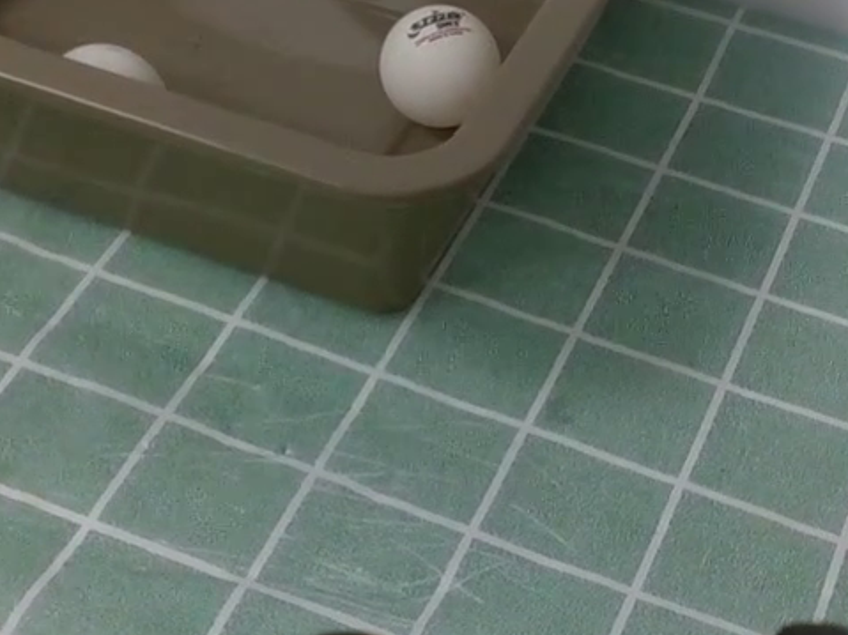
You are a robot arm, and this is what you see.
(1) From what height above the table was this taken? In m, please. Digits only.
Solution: 0.373
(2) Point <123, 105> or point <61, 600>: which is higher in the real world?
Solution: point <123, 105>
